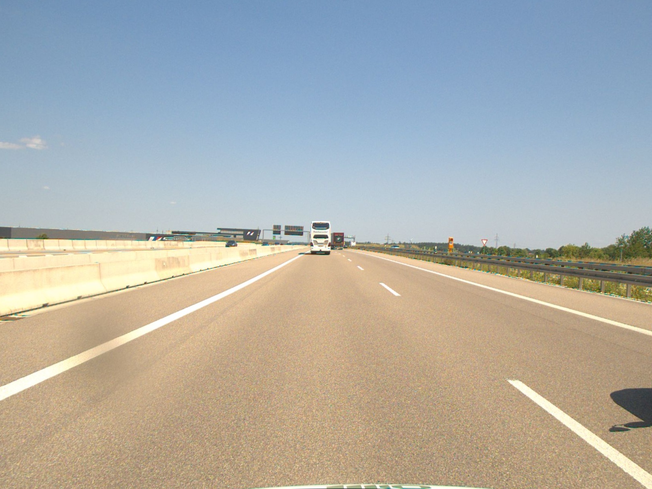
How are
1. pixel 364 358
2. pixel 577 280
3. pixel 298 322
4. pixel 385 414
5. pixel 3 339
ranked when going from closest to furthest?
1. pixel 385 414
2. pixel 364 358
3. pixel 3 339
4. pixel 298 322
5. pixel 577 280

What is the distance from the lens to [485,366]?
8.29m

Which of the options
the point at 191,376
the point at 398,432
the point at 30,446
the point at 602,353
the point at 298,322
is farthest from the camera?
the point at 298,322

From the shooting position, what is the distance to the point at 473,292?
818 inches

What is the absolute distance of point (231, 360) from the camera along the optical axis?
8.64m

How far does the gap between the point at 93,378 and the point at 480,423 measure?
4.28 metres

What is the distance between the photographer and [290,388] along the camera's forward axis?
22.8 feet

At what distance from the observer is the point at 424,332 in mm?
11344

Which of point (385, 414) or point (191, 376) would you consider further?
point (191, 376)

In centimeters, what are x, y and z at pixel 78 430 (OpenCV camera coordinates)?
(-198, 142, 533)

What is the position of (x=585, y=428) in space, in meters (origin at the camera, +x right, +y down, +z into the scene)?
(2.18, 1.47, 5.47)

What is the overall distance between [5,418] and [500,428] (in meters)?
4.24

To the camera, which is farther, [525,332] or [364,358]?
[525,332]

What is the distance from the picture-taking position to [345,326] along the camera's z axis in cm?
1211

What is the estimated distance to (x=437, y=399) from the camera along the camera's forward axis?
6.47 meters

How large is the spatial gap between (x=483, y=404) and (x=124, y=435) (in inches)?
129

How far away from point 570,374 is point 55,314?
1017 cm

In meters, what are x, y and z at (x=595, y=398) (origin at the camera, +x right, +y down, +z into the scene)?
(2.72, 1.49, 6.58)

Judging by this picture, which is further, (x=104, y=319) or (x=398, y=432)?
(x=104, y=319)

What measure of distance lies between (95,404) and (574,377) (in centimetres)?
520

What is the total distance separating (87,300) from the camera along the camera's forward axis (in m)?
16.7

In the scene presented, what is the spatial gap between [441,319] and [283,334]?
13.0 feet

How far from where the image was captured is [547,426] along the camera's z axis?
18.2 ft
